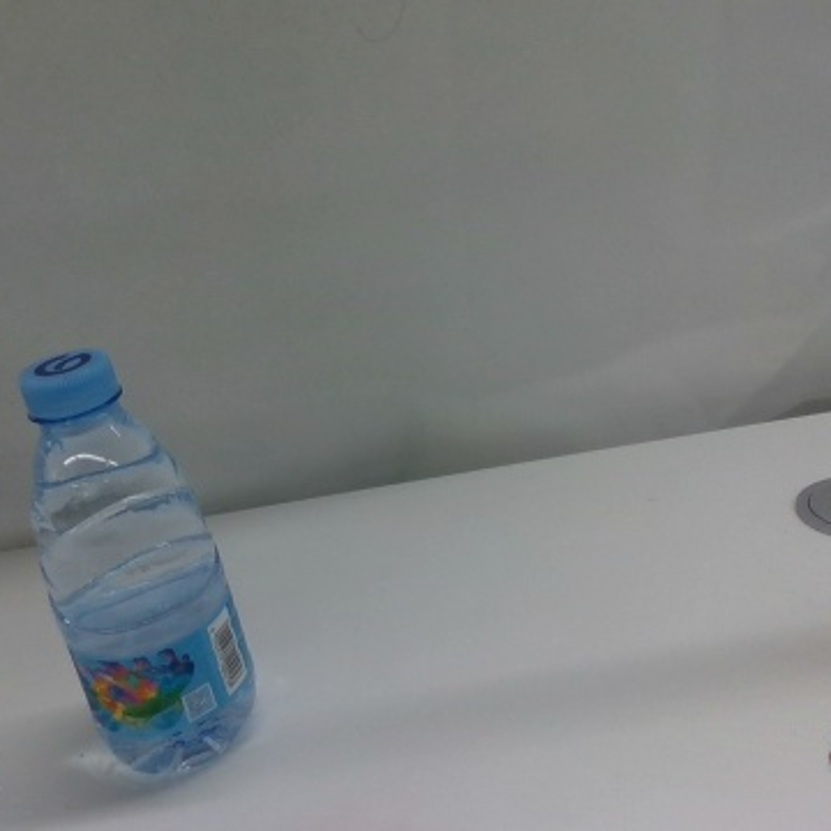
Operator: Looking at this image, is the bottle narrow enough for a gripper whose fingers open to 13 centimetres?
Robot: Yes.
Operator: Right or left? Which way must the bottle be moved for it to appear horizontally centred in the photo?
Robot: right
